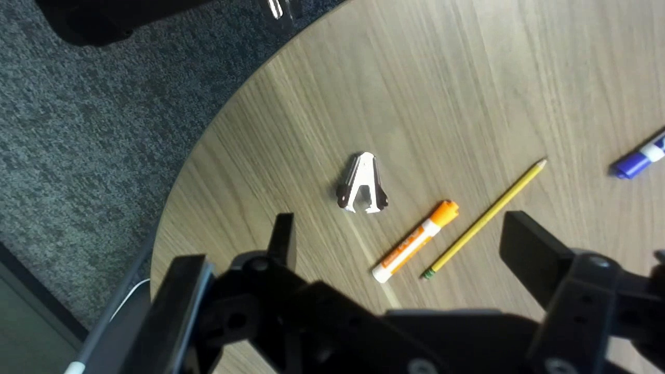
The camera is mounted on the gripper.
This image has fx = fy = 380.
Which sits further from the lens, pixel column 8, row 289 or the orange marker at column 415, row 241? Answer in a sentence.
Comparing the orange marker at column 415, row 241 with pixel column 8, row 289, the object at greater depth is pixel column 8, row 289.
Which sits in front relative to the camera, pixel column 10, row 354 or the yellow pencil at column 486, row 218? Answer in a sentence.
The nearer to the camera, of pixel column 10, row 354 and the yellow pencil at column 486, row 218, is the yellow pencil at column 486, row 218.
I need to know if the brown staple remover at column 365, row 174 is closer than 0.3 m to the camera. Yes or no?
no
I need the actual distance from the brown staple remover at column 365, row 174 to the yellow pencil at column 486, row 218, not the on-screen one. (Unit: m) Answer in a sentence.
A string stretched from the brown staple remover at column 365, row 174 to the yellow pencil at column 486, row 218 would measure 0.144 m.
how far away is pixel column 100, row 235 from the camera in this shot
(Unit: m) Answer in a sentence.
The estimated depth of pixel column 100, row 235 from the camera is 1.287 m.
Taking 0.25 m as the threshold, is pixel column 423, row 226 beyond it from the camera? Yes or no?
yes
From the camera, how far is pixel column 627, row 189, in m? Answer in a sentence.
The z-distance from the camera to pixel column 627, row 189 is 0.398 m.
